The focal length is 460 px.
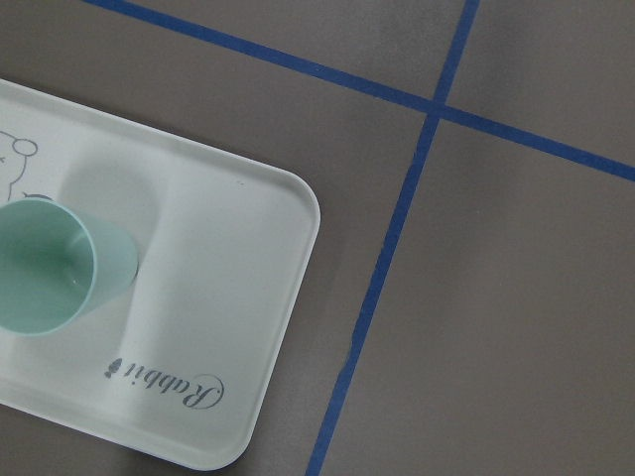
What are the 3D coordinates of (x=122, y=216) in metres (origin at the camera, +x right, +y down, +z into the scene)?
(-0.146, -0.015, 0.342)

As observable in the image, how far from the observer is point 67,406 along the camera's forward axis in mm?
341

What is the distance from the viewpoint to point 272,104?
34.2 cm

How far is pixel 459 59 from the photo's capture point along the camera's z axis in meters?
0.340

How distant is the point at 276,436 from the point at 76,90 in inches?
11.80

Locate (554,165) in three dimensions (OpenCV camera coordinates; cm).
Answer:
(17.5, -5.3, 33.9)

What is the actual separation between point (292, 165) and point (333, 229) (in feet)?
0.188

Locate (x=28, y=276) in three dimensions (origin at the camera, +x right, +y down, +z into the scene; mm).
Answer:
(-195, 27, 307)

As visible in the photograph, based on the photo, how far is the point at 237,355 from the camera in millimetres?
340

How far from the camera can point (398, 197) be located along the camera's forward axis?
1.116 ft

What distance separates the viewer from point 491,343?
339mm

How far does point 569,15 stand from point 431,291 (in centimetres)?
23.0

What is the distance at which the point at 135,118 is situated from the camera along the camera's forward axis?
34.3 centimetres

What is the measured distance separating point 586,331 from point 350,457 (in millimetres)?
198

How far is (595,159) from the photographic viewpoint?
337 millimetres

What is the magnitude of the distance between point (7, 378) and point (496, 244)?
1.244 feet

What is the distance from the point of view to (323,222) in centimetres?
34.1

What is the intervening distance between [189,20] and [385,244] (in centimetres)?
22.4
